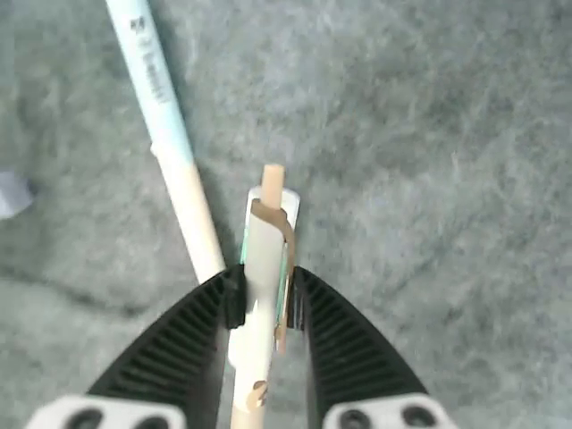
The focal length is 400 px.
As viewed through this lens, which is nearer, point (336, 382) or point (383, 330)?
point (336, 382)

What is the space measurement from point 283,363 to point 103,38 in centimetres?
15.8

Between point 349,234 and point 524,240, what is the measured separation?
73mm

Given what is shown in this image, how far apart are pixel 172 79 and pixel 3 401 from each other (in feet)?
0.651

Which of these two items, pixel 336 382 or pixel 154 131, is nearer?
pixel 336 382

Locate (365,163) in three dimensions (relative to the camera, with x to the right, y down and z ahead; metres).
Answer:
(0.028, -0.020, 0.158)

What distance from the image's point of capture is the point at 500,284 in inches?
6.98

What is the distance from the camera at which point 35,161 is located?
0.162 metres

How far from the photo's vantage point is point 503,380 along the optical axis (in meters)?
0.198

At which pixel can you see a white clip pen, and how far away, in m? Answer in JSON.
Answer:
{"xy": [266, 254], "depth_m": 0.126}

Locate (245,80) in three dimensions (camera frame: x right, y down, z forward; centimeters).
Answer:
(-1.8, -4.9, 14.7)

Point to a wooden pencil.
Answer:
(272, 178)

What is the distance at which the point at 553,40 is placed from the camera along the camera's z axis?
14.0cm

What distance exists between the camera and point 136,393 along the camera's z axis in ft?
0.263

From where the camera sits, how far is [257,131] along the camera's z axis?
15.5 centimetres

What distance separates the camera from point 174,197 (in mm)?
159

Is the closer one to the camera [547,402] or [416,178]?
[416,178]

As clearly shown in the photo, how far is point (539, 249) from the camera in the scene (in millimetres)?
170

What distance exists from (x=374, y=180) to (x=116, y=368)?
0.112 m
